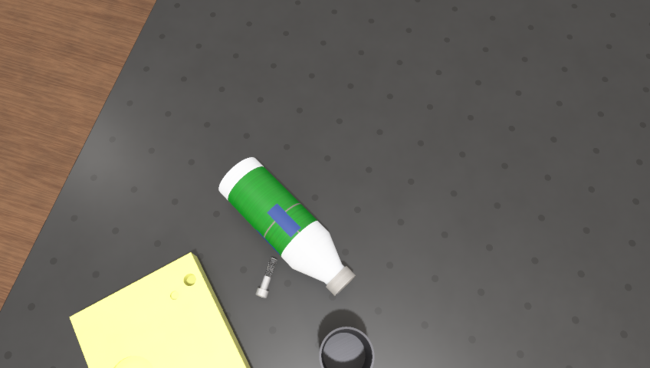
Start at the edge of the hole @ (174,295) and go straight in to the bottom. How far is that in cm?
about 0.3 centimeters
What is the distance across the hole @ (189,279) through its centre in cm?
about 1.3 centimeters
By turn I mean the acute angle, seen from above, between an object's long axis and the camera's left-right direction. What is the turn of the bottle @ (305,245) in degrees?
about 46°
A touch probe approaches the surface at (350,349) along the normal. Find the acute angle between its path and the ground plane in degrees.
about 90°
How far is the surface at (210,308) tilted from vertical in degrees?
about 90°
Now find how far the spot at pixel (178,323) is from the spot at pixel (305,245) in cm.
about 14.9 centimeters
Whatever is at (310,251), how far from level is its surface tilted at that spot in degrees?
about 24°
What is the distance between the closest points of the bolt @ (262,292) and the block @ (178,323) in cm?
about 3.8 centimeters
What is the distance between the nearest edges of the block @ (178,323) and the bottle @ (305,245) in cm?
about 6.4 centimeters
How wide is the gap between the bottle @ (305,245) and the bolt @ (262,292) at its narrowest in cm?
about 0.9 centimeters
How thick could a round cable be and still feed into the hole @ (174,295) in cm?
about 0.9 centimeters
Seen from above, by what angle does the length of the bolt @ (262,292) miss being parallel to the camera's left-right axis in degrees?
about 73°
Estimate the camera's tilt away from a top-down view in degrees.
about 19°
